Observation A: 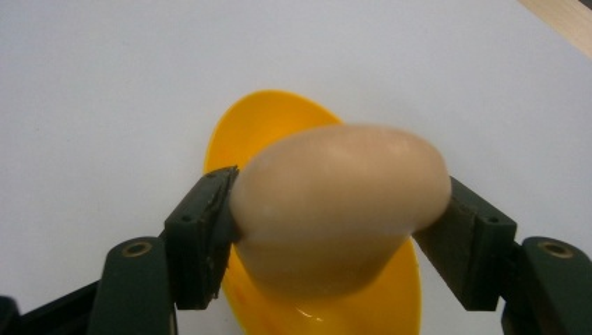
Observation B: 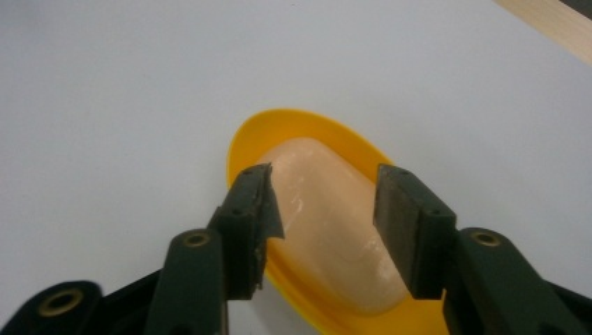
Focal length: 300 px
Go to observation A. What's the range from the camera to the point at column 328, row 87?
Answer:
21.6 centimeters
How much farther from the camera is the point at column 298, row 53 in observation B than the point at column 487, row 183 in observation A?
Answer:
5.3 centimeters
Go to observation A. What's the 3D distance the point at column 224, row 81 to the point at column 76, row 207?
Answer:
12.0 centimeters
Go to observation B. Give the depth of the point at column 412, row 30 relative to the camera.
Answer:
26.1 centimeters
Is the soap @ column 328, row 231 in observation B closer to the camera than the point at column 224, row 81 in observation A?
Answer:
yep
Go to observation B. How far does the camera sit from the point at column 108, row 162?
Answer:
20.7 centimeters
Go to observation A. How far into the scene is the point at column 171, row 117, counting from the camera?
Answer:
20.0 centimeters
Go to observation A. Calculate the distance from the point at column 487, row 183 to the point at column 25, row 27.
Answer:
34.2 centimeters
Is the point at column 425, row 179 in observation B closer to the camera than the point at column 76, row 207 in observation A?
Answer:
nope
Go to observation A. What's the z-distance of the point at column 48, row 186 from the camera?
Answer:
17.8 centimeters
